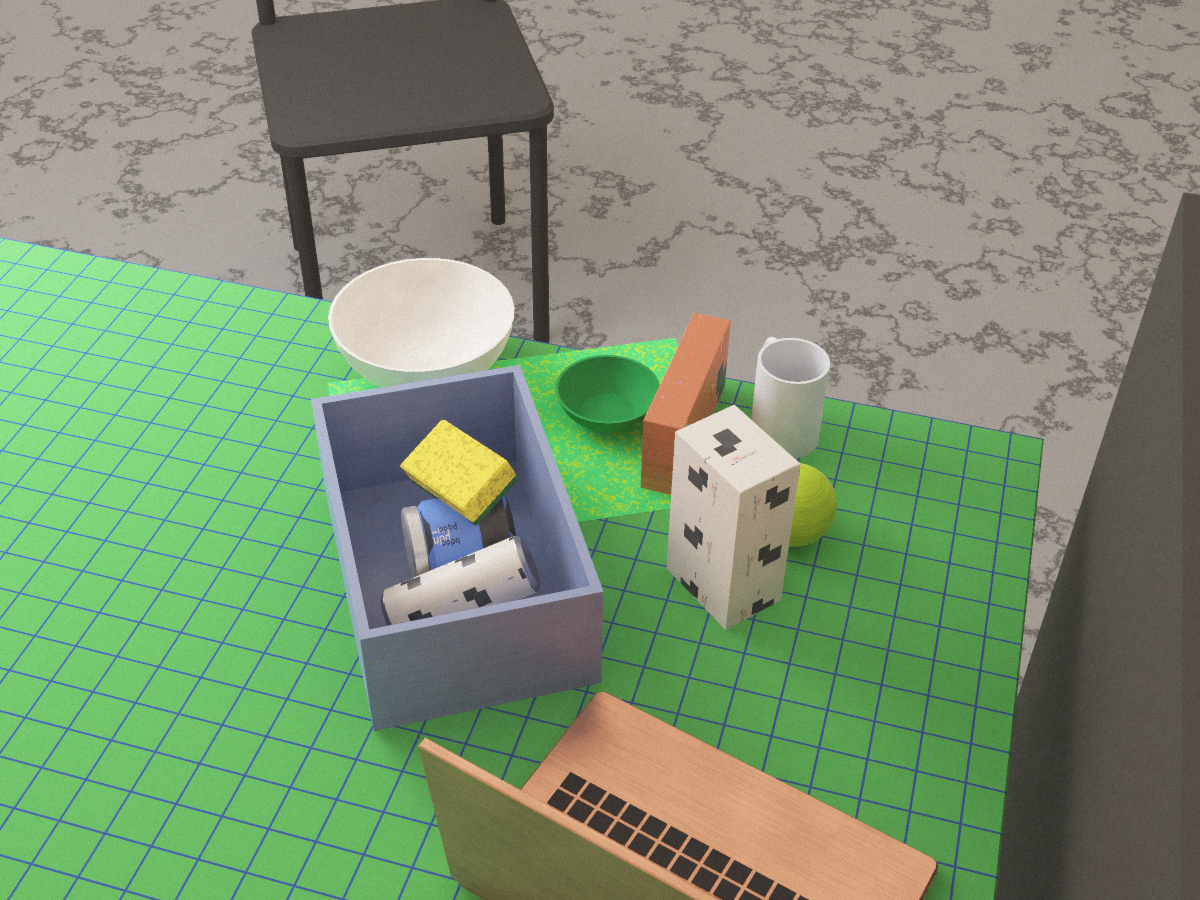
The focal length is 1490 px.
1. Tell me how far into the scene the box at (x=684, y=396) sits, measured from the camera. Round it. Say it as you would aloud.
one hundred forty-five centimetres
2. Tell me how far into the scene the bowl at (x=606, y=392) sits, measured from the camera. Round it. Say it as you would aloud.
one hundred fifty-eight centimetres
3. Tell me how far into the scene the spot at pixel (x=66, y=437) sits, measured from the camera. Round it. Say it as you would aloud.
one hundred fifty-three centimetres
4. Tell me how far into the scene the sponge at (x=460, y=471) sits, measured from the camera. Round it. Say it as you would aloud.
one hundred thirty-three centimetres
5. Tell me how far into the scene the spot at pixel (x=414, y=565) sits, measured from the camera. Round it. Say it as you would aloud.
one hundred thirty-three centimetres
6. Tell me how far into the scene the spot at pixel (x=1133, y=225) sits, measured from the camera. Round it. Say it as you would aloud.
two hundred ninety-one centimetres
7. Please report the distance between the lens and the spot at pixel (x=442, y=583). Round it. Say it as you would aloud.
one hundred twenty-nine centimetres
